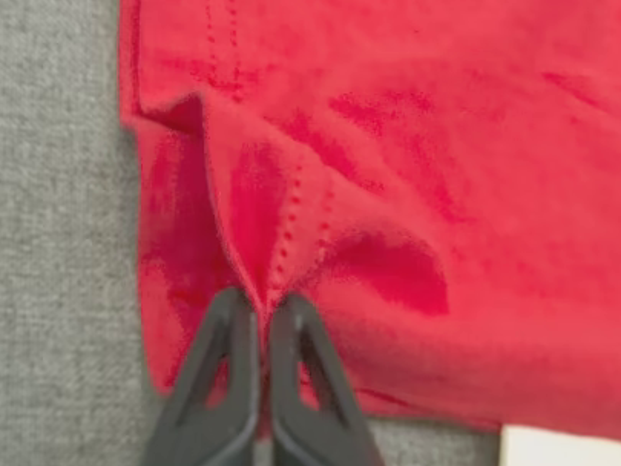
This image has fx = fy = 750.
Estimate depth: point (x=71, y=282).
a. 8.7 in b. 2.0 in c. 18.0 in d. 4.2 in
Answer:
d
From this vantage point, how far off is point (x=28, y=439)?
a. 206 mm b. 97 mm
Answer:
b
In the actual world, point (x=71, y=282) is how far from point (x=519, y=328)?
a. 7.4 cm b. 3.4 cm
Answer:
a
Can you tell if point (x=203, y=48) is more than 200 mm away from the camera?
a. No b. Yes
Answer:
a
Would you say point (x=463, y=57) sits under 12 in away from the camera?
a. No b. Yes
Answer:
b
